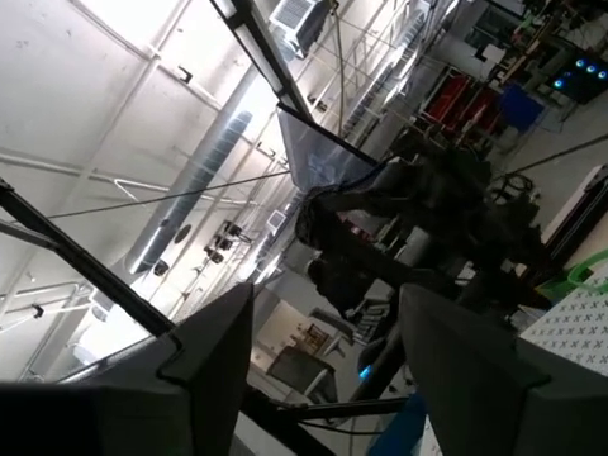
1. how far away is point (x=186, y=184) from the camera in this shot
approx. 394 centimetres
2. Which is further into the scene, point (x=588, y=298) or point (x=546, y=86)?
point (x=546, y=86)
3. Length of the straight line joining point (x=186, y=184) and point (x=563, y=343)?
approx. 389 centimetres
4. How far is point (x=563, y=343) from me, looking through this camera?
approx. 31 centimetres
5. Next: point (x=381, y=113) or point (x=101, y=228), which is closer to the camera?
point (x=101, y=228)
